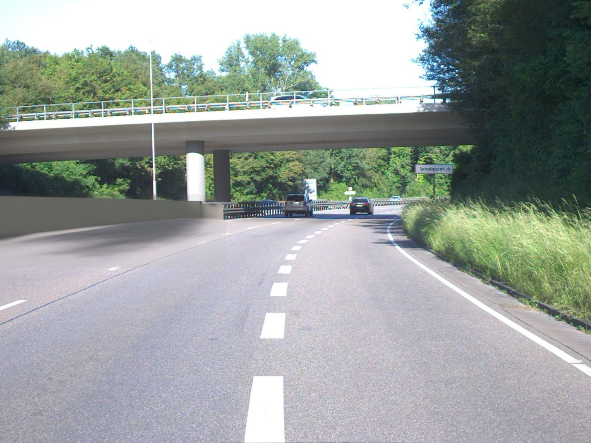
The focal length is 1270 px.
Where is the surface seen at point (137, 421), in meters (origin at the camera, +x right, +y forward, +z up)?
(-1.06, 8.55, -1.34)

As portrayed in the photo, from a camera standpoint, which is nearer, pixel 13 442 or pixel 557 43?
pixel 13 442

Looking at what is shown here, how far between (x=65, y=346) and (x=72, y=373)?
6.72 ft

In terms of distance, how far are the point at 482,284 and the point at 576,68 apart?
13.7 m

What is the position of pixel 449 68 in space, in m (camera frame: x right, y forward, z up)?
(8.06, 65.95, 7.95)

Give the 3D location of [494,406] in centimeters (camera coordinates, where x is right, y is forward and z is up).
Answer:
(146, 928, -135)

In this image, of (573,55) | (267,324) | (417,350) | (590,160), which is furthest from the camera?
(573,55)

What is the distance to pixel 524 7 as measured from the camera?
37.9 metres

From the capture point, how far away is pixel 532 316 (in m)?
16.6

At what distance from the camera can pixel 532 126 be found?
2002 inches

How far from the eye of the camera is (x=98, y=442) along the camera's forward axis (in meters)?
7.89

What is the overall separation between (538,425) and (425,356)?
139 inches

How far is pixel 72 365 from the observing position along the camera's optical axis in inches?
447

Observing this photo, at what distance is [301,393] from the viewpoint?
32.3 feet

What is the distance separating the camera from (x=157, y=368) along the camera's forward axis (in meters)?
11.2

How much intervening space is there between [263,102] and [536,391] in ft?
226

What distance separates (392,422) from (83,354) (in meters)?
4.47

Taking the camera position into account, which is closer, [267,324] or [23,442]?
[23,442]

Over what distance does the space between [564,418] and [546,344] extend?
14.9 feet

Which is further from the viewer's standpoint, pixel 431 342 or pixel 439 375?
pixel 431 342

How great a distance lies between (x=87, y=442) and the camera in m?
7.85

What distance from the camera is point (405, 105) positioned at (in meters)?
74.8

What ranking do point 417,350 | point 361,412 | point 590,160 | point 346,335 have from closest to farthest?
point 361,412 < point 417,350 < point 346,335 < point 590,160
